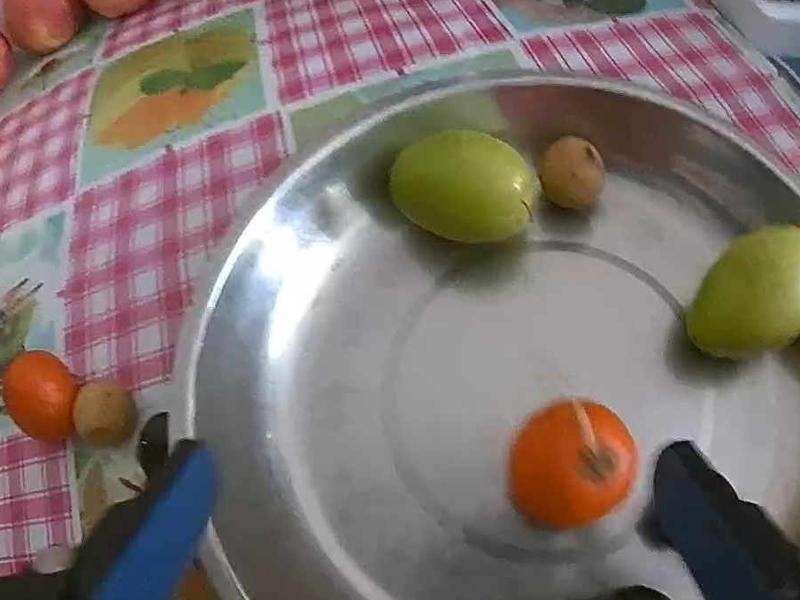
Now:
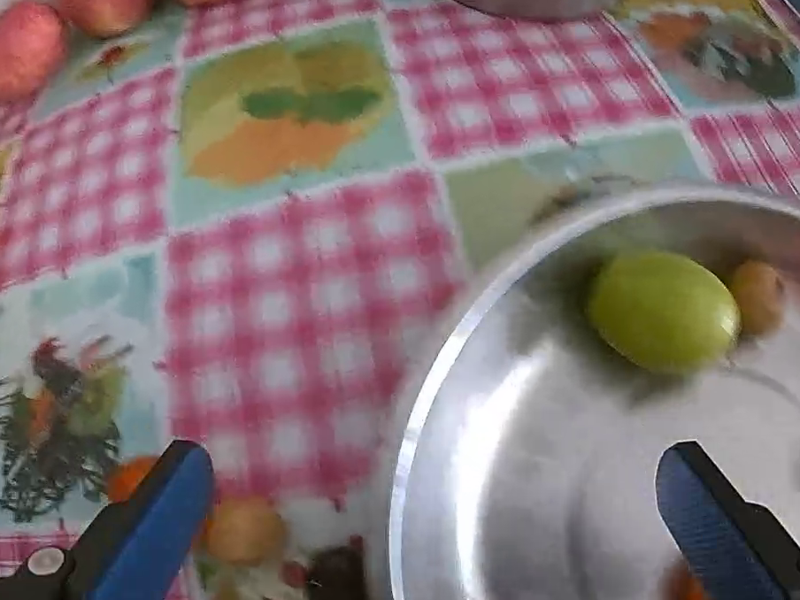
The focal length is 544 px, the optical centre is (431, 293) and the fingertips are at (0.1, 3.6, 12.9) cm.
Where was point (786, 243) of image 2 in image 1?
[600, 119]
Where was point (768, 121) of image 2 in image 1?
[609, 34]
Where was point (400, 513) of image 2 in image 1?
[194, 380]
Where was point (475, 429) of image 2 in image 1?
[285, 308]
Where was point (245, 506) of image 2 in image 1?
[102, 389]
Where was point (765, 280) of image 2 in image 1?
[574, 149]
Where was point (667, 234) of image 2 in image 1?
[469, 122]
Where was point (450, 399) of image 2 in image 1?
[255, 275]
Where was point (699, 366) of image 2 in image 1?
[511, 237]
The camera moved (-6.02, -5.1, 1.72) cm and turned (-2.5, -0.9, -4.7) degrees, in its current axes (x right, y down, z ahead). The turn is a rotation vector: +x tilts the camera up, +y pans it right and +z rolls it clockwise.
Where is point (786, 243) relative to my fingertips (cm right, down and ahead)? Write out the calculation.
Same point in image 1: (600, 119)
Lens distortion: too large to triangulate
Estimated depth ≈ 17.2 cm
Right of the camera ≈ 13.3 cm
Down from the camera ≈ -1.9 cm
From the fingertips = (right, down, depth) - fingertips = (13.3, -1.9, 17.2) - (0.1, 3.6, 12.9) = (13.2, -5.5, 4.3) cm
Would closing now pinch that exact spot? no
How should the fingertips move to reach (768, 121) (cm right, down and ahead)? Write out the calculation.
Same point in image 1: (609, 34)
Lens distortion: too large to triangulate
Estimated depth ≈ 22.3 cm
Right of the camera ≈ 16.8 cm
Down from the camera ≈ -8.6 cm
From the fingertips = (right, down, depth) - fingertips = (16.8, -8.6, 22.3) - (0.1, 3.6, 12.9) = (16.7, -12.2, 9.4) cm
Would closing now pinch that exact spot? no
